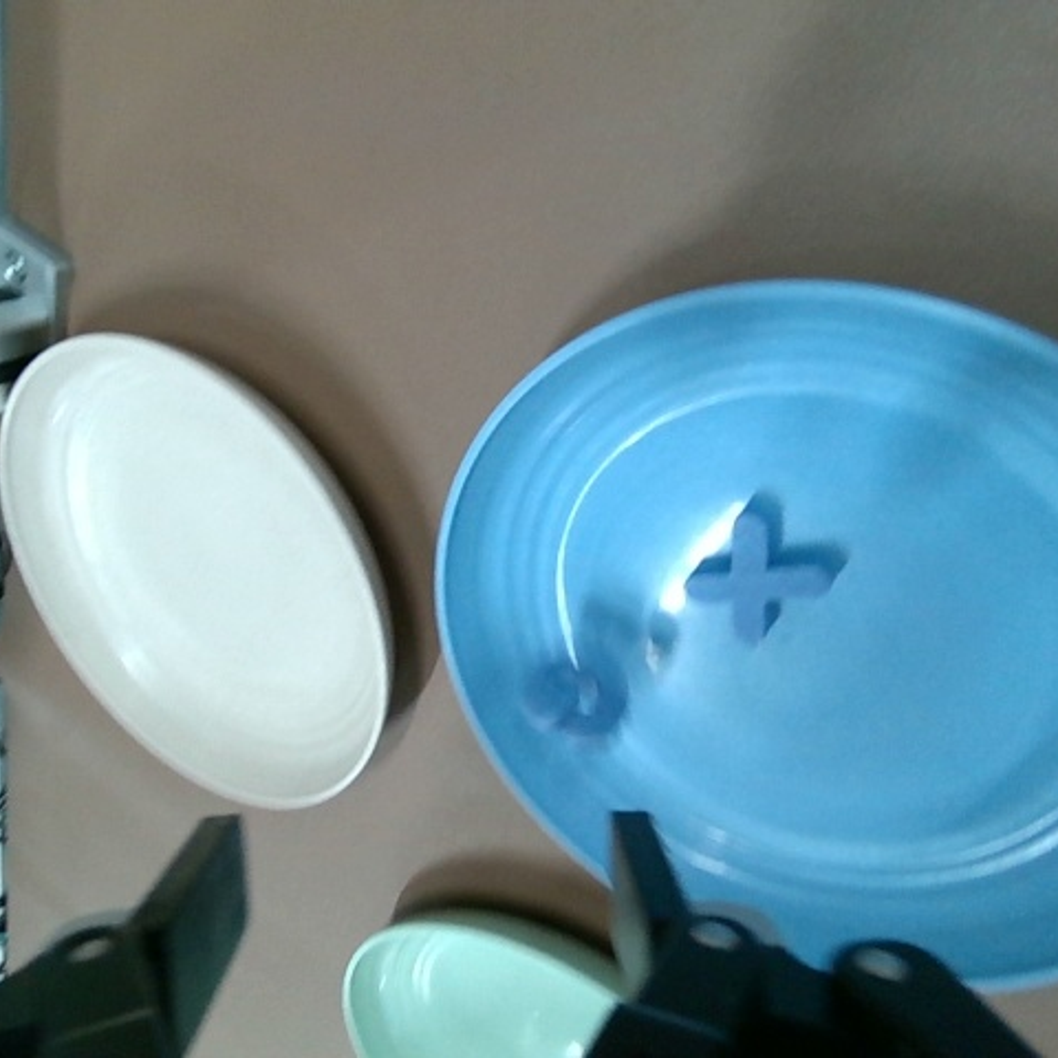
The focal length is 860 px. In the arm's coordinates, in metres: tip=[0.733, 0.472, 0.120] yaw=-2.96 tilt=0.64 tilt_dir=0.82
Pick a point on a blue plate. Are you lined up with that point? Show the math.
Blue plate: pixel (1008, 730)
Going straight down, the gripper lands at: (633, 590)
Error right in the image ≈ 0.099 m
Error up in the image ≈ -0.011 m
Image right, in the arm's axes = (cos(yaw), sin(yaw)) = (cos(-2.96), sin(-2.96)) = (-0.984, -0.181)
Image up, in the arm's axes = (-sin(yaw), cos(yaw)) = (0.181, -0.984)
Move = error right * image right + error up * image up = 0.099 * (-0.984, -0.181) + (-0.011) * (0.181, -0.984) = (-0.099, -0.007) m
Target = tip + move = (0.733, 0.472) + (-0.099, -0.007) = (0.634, 0.465) m
Distance to move = sqrt((-0.099)^2 + (-0.007)^2) = 0.099 m
Lined up (within 0.02 m)? 0.099 >= 0.02, so no
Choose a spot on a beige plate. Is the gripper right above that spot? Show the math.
Beige plate: pixel (195, 574)
Going straight down, the gripper lands at: (633, 590)
Error right in the image ≈ -0.184 m
Error up in the image ≈ -0.046 m
Image right, in the arm's axes = (cos(yaw), sin(yaw)) = (cos(-2.96), sin(-2.96)) = (-0.984, -0.181)
Image up, in the arm's axes = (-sin(yaw), cos(yaw)) = (0.181, -0.984)
Move = error right * image right + error up * image up = -0.184 * (-0.984, -0.181) + (-0.046) * (0.181, -0.984) = (0.173, 0.079) m
Target = tip + move = (0.733, 0.472) + (0.173, 0.079) = (0.906, 0.551) m
Distance to move = sqrt(0.173^2 + 0.079^2) = 0.190 m
Lined up (within 0.02 m)? 0.190 >= 0.02, so no
